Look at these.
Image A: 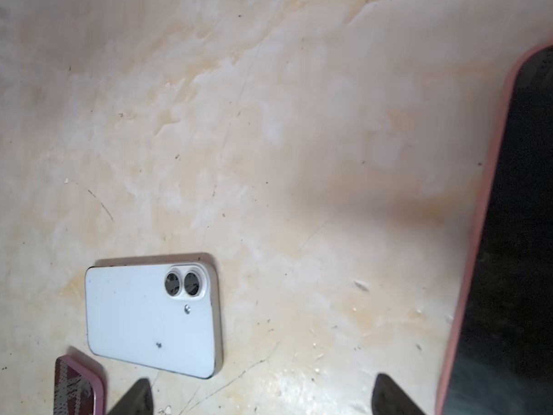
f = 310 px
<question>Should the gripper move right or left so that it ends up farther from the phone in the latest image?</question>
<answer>Right</answer>
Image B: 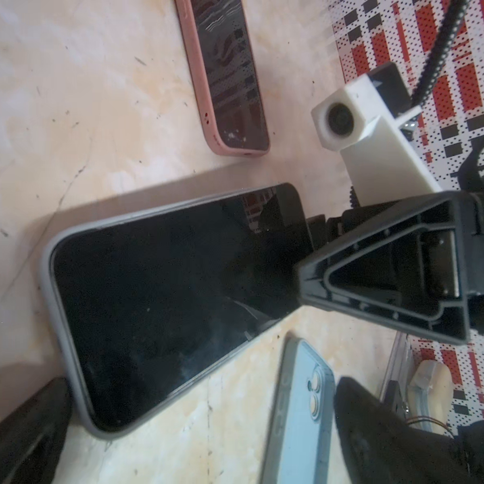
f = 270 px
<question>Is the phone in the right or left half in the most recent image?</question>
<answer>Left</answer>
